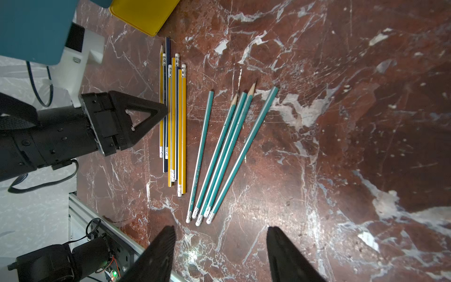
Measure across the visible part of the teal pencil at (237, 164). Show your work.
Real size ≈ 18.8 cm
Edges: (208, 223), (276, 87)
Apparent size = √((276 − 208)² + (223 − 87)²) = 152 px
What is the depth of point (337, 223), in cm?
15.0
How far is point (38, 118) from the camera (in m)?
0.161
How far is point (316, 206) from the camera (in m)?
0.159
